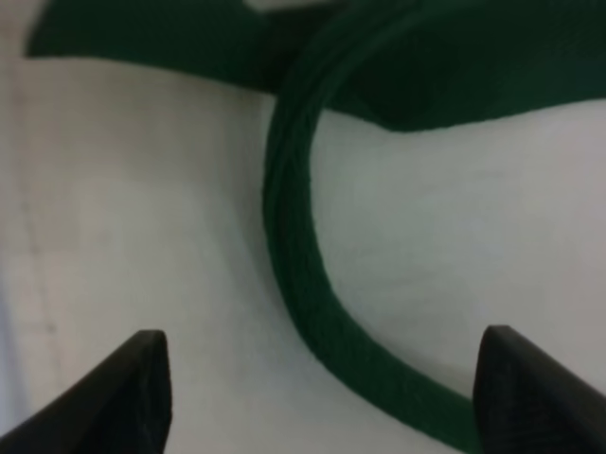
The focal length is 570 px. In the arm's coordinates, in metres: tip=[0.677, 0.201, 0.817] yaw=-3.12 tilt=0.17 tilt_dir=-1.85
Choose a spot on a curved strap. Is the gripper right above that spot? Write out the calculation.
Curved strap: pixel (304, 273)
Where the gripper would land: (307, 273)
Error right in the picture: about -0.001 m
Error up in the picture: about 0.000 m
Picture right, in the arm's axes = (cos(yaw), sin(yaw)) = (cos(-3.12), sin(-3.12)) = (-1.000, -0.022)
Picture up, in the arm's axes = (-sin(yaw), cos(yaw)) = (0.022, -1.000)
Move = error right * picture right + error up * picture up = -0.001 * (-1.000, -0.022) + 0.000 * (0.022, -1.000) = (0.001, 0.000) m
Goal = tip + move = (0.677, 0.201) + (0.001, 0.000) = (0.678, 0.201) m
Length of the move = sqrt(0.001^2 + 0.000^2) = 0.001 m
Lined up (within 0.02 m)? 0.001 < 0.02, so yes
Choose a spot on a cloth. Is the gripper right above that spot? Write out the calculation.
Cloth: pixel (289, 213)
Where the gripper would land: (307, 273)
Error right in the picture: about -0.006 m
Error up in the picture: about 0.020 m
Picture right, in the arm's axes = (cos(yaw), sin(yaw)) = (cos(-3.12), sin(-3.12)) = (-1.000, -0.022)
Picture up, in the arm's axes = (-sin(yaw), cos(yaw)) = (0.022, -1.000)
Move = error right * picture right + error up * picture up = -0.006 * (-1.000, -0.022) + 0.020 * (0.022, -1.000) = (0.006, -0.020) m
Goal = tip + move = (0.677, 0.201) + (0.006, -0.020) = (0.683, 0.181) m
Length of the move = sqrt(0.006^2 + (-0.020)^2) = 0.021 m
Lined up (within 0.02 m)? 0.021 >= 0.02, so no
